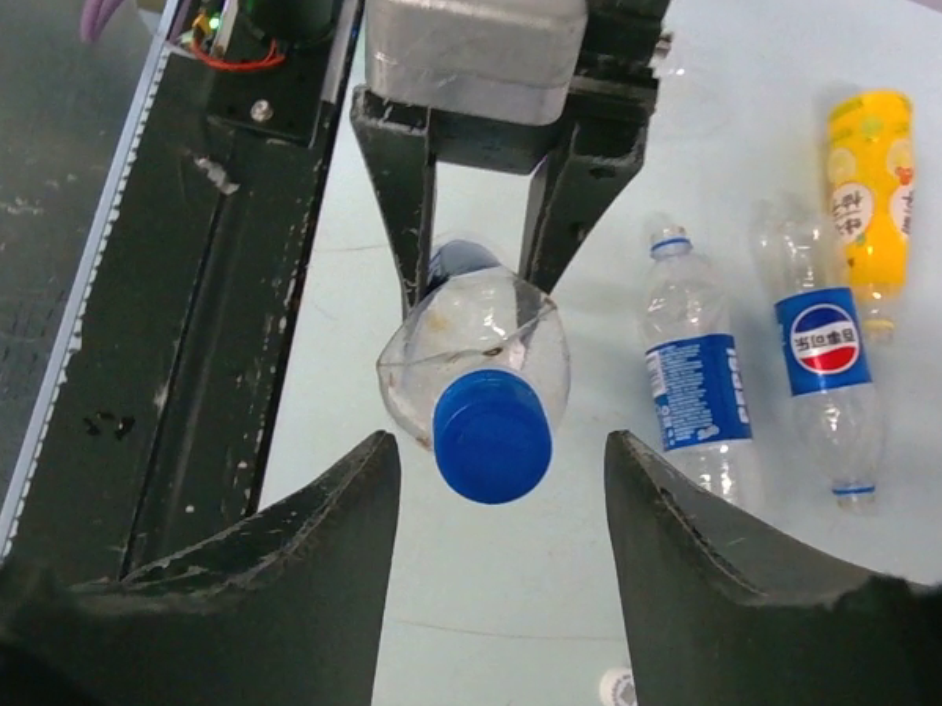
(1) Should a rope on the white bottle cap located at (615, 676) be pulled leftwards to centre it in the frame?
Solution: Yes.
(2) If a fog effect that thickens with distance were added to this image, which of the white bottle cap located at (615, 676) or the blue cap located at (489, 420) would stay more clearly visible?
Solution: The blue cap.
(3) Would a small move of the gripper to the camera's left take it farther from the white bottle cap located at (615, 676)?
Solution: Yes.
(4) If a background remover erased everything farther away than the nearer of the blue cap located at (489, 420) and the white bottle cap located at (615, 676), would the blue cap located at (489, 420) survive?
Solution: Yes.
